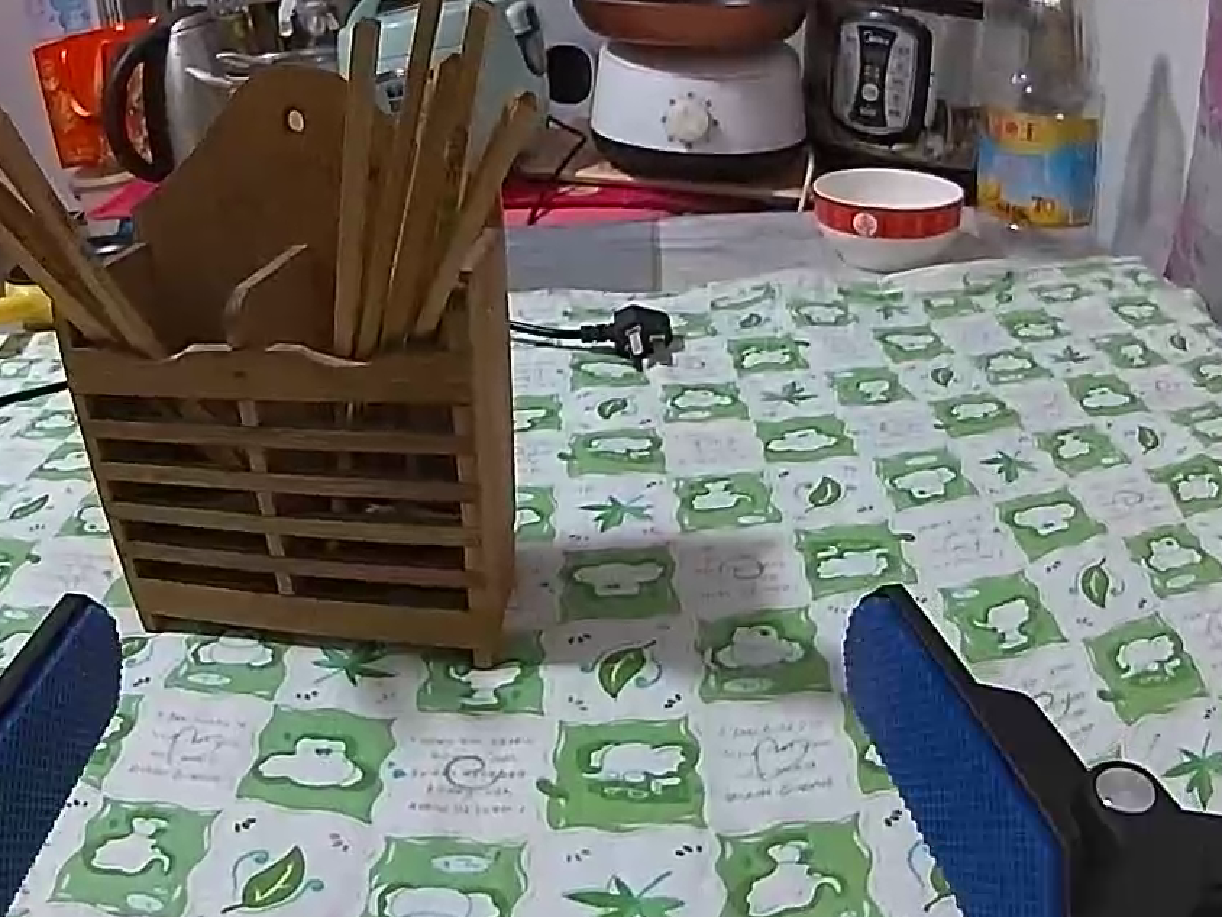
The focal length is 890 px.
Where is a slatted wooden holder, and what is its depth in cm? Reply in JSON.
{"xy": [284, 490], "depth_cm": 28.2}
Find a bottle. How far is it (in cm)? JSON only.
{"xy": [1041, 110], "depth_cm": 57.7}
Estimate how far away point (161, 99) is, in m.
1.019
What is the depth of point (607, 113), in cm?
87.7
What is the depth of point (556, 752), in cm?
25.2
